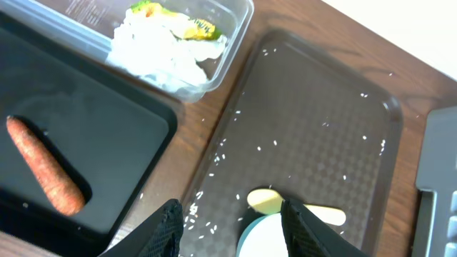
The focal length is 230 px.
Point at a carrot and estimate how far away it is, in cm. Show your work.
Location: (62, 192)
Endpoints: (6, 123), (78, 212)
Apparent size = √((78 - 6)² + (212 - 123)²) = 114 px
Actual size ≈ 12.7 cm
Depth = focal length × actual size / apparent size = 230 × 12.7 / 114 = 25.6 cm
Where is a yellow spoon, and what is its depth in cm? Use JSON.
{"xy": [265, 199], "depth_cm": 32.8}
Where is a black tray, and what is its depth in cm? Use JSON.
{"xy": [300, 113], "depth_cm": 37.1}
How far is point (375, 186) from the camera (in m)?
0.385
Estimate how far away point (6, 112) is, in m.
0.266
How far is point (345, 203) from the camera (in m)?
0.364
